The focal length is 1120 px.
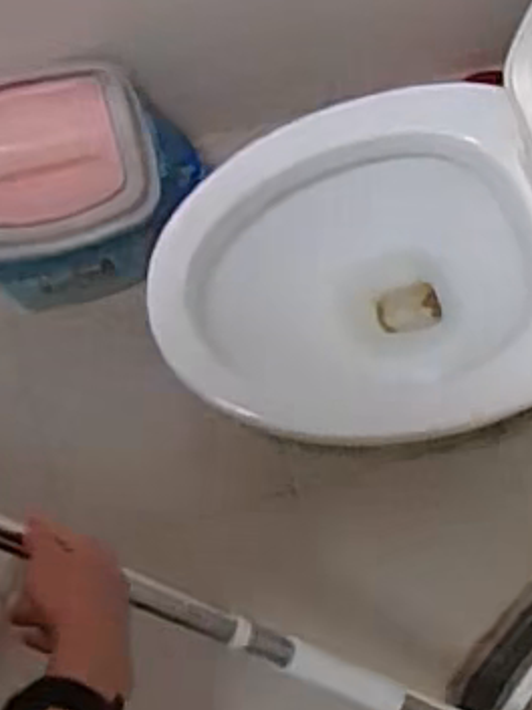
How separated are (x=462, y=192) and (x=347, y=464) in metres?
0.398

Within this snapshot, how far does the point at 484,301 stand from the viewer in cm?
140.8

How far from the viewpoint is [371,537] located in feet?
4.865

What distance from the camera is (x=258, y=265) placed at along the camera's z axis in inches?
56.43

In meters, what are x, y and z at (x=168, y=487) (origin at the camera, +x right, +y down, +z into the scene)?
(-0.128, 0.176, 1.524)

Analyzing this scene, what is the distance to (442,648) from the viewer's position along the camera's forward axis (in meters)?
1.420

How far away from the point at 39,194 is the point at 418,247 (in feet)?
1.536

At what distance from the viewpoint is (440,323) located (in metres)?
1.409

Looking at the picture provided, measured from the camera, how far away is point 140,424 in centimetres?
154.8

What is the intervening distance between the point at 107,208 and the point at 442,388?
436 mm

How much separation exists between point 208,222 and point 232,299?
221 millimetres

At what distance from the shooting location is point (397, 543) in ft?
4.848

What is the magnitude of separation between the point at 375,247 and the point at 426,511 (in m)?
0.359

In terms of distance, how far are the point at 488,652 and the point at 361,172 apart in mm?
629

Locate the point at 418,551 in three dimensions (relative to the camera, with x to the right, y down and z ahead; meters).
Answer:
(0.201, 0.258, 1.471)

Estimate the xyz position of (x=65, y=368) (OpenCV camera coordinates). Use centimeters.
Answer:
(-27.1, 1.7, 156.5)

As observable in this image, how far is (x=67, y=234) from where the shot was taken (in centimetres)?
131.3

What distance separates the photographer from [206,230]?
1.224 metres
